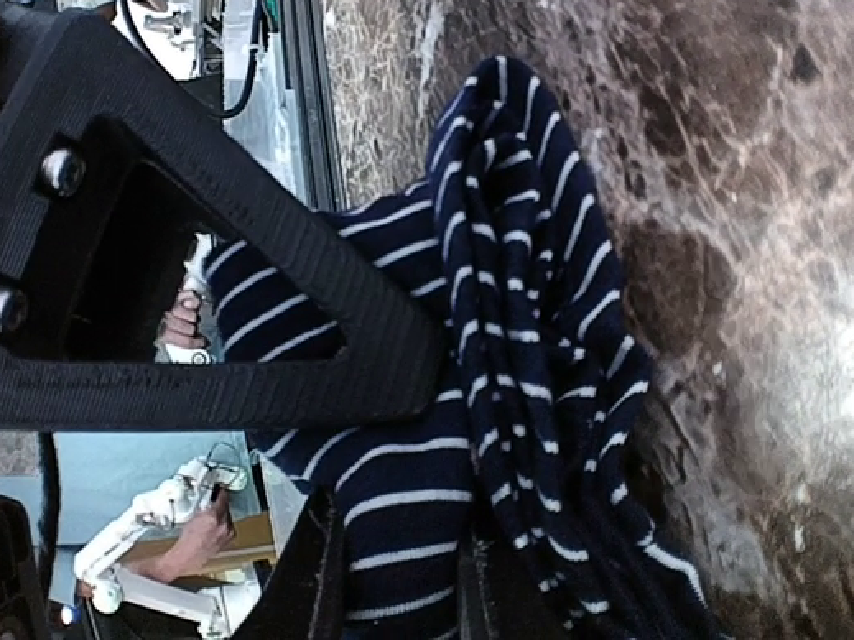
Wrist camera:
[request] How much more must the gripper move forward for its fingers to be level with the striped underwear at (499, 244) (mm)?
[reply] That'd be 10 mm.
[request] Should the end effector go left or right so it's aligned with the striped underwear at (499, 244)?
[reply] Right.
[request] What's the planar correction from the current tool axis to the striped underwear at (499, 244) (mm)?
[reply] It's 14 mm right and 53 mm up.
